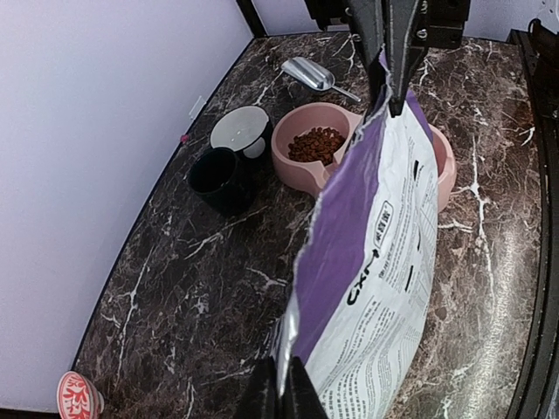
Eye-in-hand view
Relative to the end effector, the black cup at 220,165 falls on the left.
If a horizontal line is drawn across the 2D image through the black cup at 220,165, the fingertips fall below it.
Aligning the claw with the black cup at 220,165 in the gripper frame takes 91 mm left and 42 mm down.
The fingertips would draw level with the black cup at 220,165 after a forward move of 415 mm.
